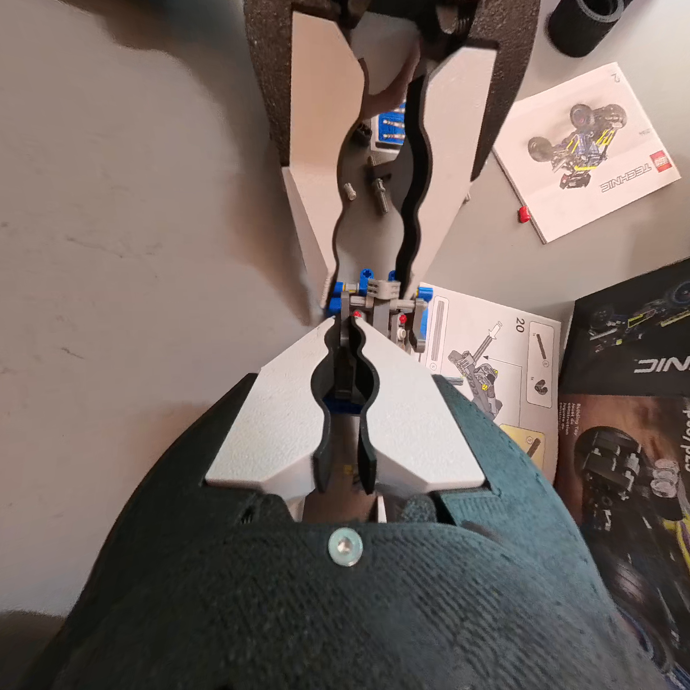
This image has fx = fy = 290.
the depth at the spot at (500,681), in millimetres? 37 millimetres.
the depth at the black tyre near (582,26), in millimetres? 212 millimetres.
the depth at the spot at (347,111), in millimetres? 104 millimetres.
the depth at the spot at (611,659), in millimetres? 41 millimetres.
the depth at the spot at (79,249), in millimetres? 164 millimetres.
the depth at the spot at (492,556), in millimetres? 49 millimetres.
